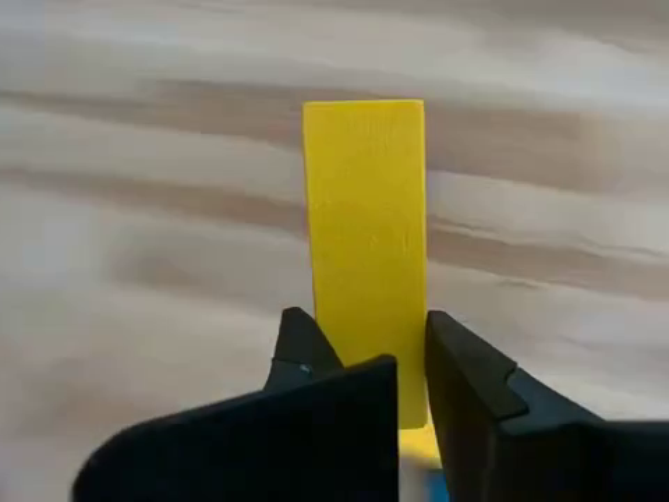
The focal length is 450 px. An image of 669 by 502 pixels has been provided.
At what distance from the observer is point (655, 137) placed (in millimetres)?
194

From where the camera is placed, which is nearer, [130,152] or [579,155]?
[579,155]

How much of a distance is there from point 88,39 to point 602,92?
0.281 metres

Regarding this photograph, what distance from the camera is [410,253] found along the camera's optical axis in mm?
101

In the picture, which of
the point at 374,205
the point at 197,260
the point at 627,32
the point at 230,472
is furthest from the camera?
the point at 197,260

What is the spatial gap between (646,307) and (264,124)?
0.695ft

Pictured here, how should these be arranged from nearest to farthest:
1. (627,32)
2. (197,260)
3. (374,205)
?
1. (374,205)
2. (627,32)
3. (197,260)

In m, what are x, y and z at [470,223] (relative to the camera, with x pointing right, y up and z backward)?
(0.068, 0.013, -0.218)

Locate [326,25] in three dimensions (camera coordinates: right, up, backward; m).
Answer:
(-0.003, 0.117, -0.238)

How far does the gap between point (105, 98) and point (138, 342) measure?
140mm

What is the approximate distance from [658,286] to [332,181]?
0.593ft

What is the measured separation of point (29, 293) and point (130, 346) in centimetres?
7.2

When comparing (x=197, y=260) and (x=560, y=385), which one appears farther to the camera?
(x=197, y=260)

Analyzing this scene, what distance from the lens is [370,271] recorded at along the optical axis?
10.3 cm

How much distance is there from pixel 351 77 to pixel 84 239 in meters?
0.178

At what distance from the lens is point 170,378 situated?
263 mm

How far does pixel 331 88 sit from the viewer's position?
0.237 m

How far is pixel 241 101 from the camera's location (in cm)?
25.1

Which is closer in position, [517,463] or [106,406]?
[517,463]

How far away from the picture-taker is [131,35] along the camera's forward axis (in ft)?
0.881

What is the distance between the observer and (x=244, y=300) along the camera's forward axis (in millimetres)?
251

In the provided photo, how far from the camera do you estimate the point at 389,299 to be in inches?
4.07

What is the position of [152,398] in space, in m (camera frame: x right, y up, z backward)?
(-0.101, -0.083, -0.266)
